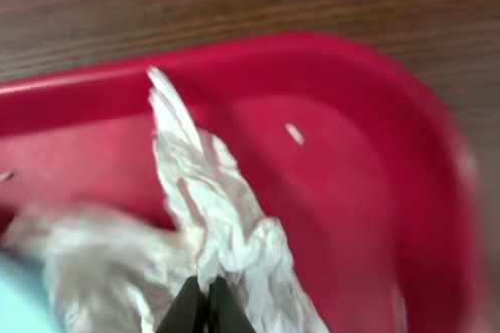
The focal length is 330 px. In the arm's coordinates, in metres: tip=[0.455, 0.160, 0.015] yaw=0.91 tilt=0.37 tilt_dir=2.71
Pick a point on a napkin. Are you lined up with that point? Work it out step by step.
Napkin: at (209, 223)
Going straight down, the gripper lands at: (208, 274)
Gap right in the picture ~ 0.001 m
Gap up in the picture ~ 0.021 m
Picture right, in the arm's axes = (cos(yaw), sin(yaw)) = (cos(0.91), sin(0.91)) = (0.614, 0.790)
Picture up, in the arm's axes = (-sin(yaw), cos(yaw)) = (-0.790, 0.614)
Move = gap right * picture right + gap up * picture up = 0.001 * (0.614, 0.790) + 0.021 * (-0.790, 0.614) = (-0.016, 0.014) m
New position = tip + move = (0.455, 0.160) + (-0.016, 0.014) = (0.439, 0.174) m
Distance to move = sqrt((-0.016)**2 + 0.014**2) = 0.021 m
Lined up (within 0.02 m)? 0.021 >= 0.02, so no
